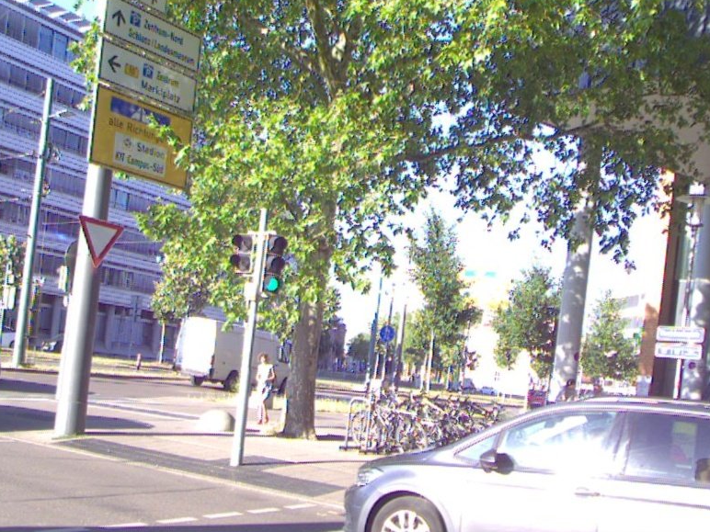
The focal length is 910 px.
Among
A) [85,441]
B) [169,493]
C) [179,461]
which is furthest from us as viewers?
[85,441]

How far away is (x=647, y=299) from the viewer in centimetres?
3946

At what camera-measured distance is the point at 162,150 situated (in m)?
15.3

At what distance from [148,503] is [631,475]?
5156 mm

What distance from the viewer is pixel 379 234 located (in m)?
15.1

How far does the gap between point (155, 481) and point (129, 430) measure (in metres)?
5.16

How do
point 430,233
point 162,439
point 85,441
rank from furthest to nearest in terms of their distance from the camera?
point 430,233 > point 162,439 > point 85,441

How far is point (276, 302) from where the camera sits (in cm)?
1564

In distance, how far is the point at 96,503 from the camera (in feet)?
29.3

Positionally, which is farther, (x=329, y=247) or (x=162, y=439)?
(x=329, y=247)

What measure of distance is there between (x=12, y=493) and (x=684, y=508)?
632 centimetres

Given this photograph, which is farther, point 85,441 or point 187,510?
point 85,441

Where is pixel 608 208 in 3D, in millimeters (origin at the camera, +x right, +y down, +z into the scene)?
(5866, -1248, 21470)

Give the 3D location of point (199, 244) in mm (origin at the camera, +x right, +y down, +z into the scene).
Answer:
(-2708, -331, 15756)

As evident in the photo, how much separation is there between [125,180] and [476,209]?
6832 millimetres

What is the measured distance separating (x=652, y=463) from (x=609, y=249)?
14.8 m

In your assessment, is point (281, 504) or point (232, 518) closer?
point (232, 518)

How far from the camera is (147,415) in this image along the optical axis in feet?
65.4

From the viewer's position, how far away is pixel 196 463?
41.4 feet

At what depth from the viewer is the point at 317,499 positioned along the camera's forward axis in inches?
426

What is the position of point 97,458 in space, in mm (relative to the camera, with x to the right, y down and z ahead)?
(-3643, 2621, 12569)

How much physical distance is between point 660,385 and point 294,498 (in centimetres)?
3232

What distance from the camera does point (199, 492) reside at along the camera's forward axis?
1057 centimetres
